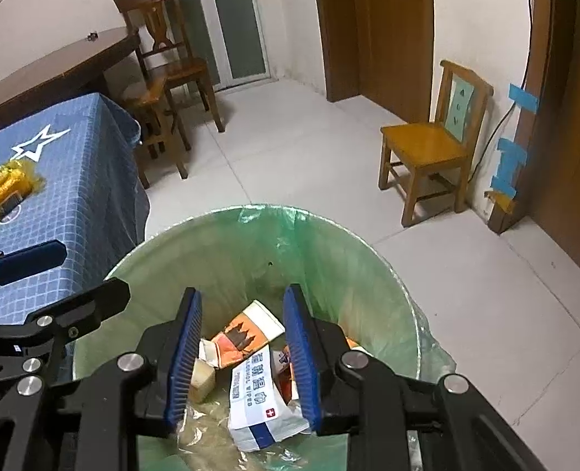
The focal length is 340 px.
How far from the camera would you say point x=29, y=217 is?
(1) 18.5 centimetres (2) 11.0 centimetres (3) 6.5 centimetres (4) 31.4 centimetres
4
Which of point x=377, y=46 and point x=56, y=253 is the camera farther from?
(1) point x=56, y=253 (2) point x=377, y=46
2
What is the direct line distance between point x=29, y=217 and point x=200, y=226?
(1) 80.8 centimetres (2) 35.1 centimetres (3) 23.1 centimetres (4) 53.3 centimetres
3
distance camera point x=200, y=226
(1) 28.3 centimetres (2) 13.0 centimetres
1
From the camera, how far is point x=214, y=170?
(1) 323.6 centimetres (2) 460.6 centimetres (3) 227.3 centimetres (4) 159.7 centimetres
4
